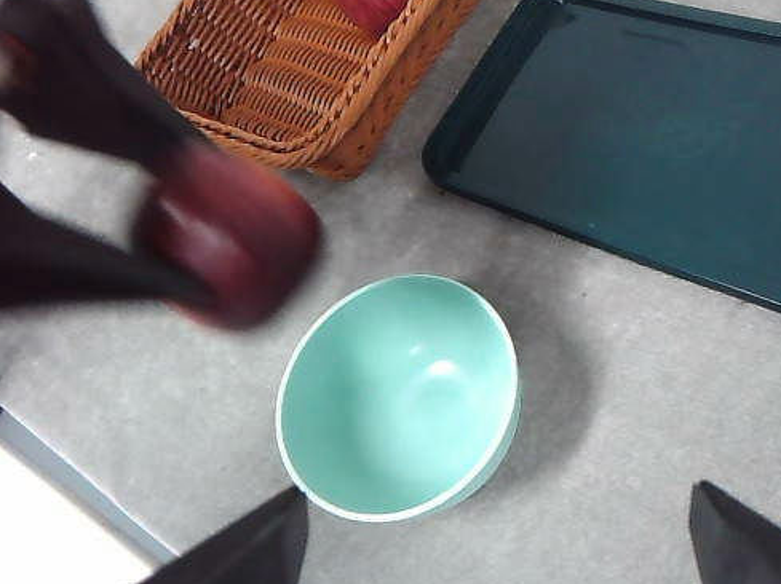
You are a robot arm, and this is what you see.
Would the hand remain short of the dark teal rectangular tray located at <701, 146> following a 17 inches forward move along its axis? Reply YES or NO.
NO
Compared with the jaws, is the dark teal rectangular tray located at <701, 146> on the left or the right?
Right
